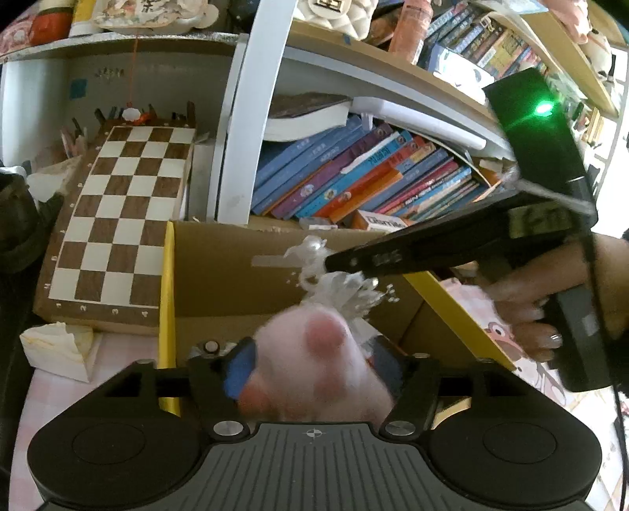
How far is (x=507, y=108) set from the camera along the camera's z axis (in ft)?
0.300

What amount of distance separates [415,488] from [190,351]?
0.877ft

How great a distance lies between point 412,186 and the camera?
19.50 inches

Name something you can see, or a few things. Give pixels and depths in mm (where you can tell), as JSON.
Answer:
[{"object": "white tissue wad", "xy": [59, 350]}, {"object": "chessboard", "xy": [118, 212], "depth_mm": 260}, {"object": "cardboard box", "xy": [168, 283], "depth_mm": 178}, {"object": "pink plush toy", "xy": [314, 366], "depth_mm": 122}, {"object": "ornament", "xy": [338, 287]}]

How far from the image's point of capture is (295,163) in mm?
427

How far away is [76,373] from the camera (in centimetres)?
18.8

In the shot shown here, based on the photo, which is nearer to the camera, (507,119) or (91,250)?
(507,119)

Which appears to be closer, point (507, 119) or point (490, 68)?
point (507, 119)

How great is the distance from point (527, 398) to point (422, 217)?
0.536 metres

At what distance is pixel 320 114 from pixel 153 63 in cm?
40.3

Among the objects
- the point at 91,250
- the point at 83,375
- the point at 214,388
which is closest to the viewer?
the point at 214,388

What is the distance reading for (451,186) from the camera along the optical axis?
0.519 meters

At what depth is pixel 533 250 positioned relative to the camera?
0.114 meters

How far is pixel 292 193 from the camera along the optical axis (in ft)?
1.477

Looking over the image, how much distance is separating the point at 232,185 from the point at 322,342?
26.7 cm

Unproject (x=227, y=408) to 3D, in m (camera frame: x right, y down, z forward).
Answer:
(-0.023, 0.035, 0.068)

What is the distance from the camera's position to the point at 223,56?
0.446 m

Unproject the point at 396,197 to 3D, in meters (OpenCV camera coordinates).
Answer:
(0.146, -0.133, 0.503)
